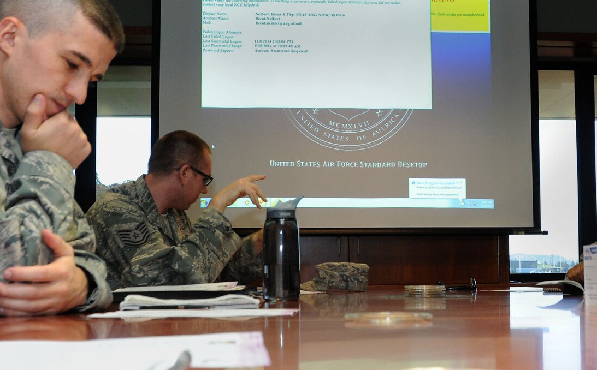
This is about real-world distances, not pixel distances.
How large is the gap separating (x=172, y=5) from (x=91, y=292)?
8.85ft

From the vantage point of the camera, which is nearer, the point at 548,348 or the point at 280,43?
the point at 548,348

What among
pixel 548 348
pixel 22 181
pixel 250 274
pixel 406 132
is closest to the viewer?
pixel 548 348

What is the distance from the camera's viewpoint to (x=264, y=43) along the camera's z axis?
12.2 feet

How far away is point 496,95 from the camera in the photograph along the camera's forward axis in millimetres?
3700

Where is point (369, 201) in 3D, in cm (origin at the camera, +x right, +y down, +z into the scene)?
(35, 8, 365)

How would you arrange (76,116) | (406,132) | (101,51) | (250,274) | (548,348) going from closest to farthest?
1. (548,348)
2. (101,51)
3. (250,274)
4. (406,132)
5. (76,116)

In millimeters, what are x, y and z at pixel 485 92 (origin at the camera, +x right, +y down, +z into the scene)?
(940, -466, 3695)

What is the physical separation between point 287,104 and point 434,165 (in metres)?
0.79

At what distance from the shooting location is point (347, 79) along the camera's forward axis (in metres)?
3.71

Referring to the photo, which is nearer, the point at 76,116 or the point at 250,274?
the point at 250,274

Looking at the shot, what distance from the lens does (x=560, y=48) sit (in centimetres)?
469

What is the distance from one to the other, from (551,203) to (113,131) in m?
3.17

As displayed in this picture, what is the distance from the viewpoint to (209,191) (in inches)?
141

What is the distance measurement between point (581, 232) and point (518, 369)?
16.3 feet

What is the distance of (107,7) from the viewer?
1.52 metres

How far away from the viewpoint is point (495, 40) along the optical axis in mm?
3722

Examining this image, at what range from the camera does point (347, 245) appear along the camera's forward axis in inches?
143

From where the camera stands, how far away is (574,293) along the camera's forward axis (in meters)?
1.70

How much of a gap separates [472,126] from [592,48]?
59.0 inches

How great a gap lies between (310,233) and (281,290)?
206 cm

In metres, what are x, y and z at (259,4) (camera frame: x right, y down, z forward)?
(-0.19, -0.89, 3.73)

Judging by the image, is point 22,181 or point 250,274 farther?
point 250,274
